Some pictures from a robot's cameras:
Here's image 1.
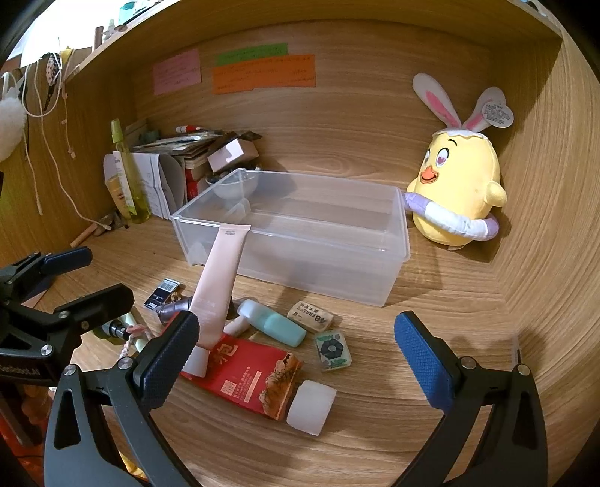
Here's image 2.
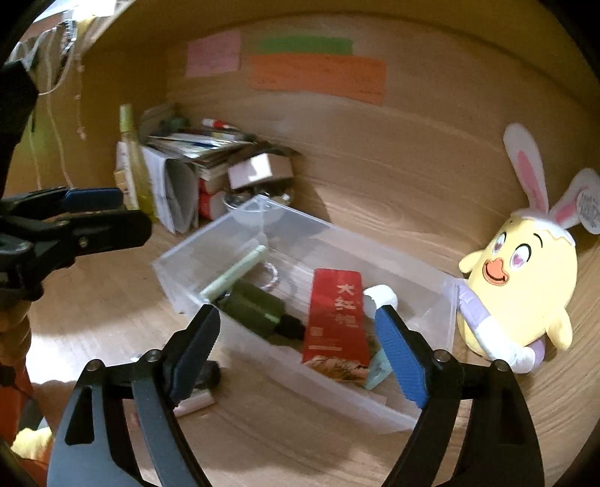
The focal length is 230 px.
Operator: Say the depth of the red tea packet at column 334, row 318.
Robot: 21 centimetres
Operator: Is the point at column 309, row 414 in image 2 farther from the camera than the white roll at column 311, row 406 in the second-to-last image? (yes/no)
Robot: Yes
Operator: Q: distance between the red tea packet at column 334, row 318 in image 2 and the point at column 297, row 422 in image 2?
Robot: 10 centimetres
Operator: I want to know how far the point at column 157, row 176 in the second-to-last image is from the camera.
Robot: 33 centimetres
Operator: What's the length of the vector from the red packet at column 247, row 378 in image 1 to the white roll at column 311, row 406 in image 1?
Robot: 5 centimetres
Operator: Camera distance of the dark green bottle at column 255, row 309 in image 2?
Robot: 20 centimetres
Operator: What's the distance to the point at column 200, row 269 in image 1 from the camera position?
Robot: 29 centimetres
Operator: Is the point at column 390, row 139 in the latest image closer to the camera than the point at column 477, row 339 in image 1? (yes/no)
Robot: No
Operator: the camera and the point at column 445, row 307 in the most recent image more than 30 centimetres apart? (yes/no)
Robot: No
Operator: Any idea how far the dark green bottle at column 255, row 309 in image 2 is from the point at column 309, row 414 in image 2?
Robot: 11 centimetres
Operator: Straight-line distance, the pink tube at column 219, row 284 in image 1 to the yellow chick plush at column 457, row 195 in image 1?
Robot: 29 centimetres
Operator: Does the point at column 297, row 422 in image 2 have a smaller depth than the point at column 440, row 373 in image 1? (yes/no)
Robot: No
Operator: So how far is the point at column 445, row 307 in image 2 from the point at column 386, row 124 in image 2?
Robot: 23 centimetres
